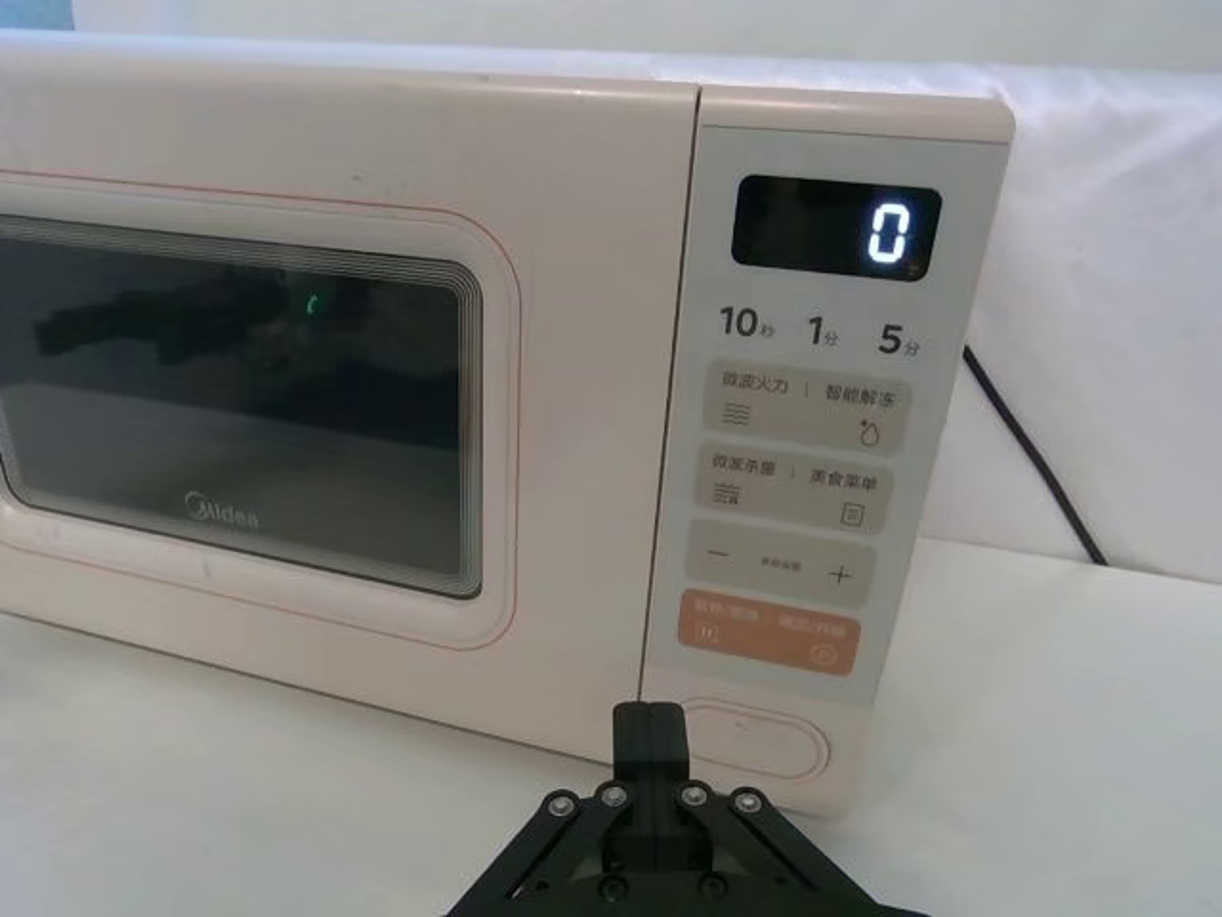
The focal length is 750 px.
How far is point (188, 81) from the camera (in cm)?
23.9
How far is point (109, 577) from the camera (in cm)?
33.9
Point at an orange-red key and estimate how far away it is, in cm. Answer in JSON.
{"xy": [768, 631], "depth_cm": 25.5}
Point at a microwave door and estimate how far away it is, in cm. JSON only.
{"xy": [289, 383], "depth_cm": 27.6}
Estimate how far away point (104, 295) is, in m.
0.283
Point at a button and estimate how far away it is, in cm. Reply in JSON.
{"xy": [755, 740], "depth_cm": 27.3}
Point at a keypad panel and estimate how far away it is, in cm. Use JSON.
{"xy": [802, 383], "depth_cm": 22.2}
